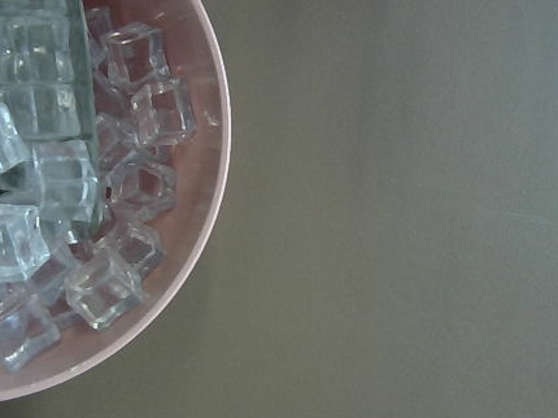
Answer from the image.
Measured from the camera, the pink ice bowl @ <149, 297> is 23cm away.
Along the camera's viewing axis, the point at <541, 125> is 34cm out.
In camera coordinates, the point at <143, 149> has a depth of 26cm.
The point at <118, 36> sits 26cm from the camera.
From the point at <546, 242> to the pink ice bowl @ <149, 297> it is 23cm.
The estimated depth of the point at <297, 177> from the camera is 32cm.
